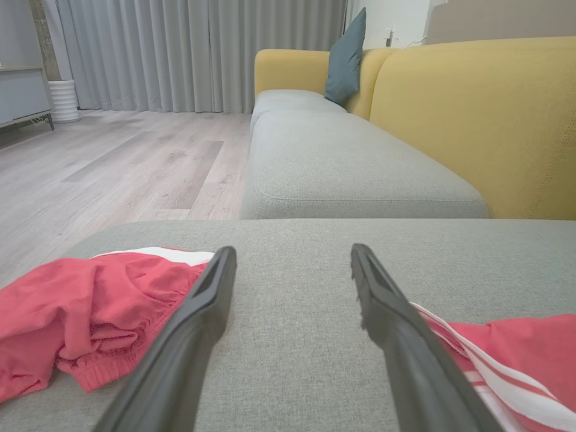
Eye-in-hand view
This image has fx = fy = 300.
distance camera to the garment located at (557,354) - 19.2 cm.
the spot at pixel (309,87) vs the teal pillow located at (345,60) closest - The teal pillow located at (345,60).
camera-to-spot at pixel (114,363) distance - 20.0 cm.
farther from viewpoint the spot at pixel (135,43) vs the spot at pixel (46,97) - The spot at pixel (135,43).
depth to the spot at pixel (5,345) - 18.6 cm.
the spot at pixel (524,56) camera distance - 65.0 cm.
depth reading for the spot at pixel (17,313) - 19.8 cm.
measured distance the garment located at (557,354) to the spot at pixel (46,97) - 330.1 cm.
